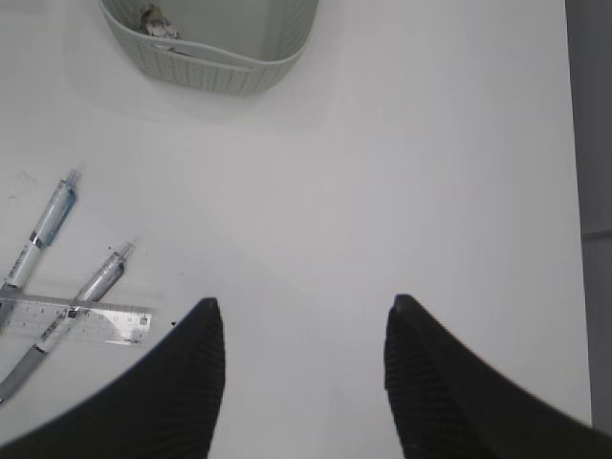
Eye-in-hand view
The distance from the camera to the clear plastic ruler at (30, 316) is 343 millimetres.
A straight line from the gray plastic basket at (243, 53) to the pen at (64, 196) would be 192 millimetres long.
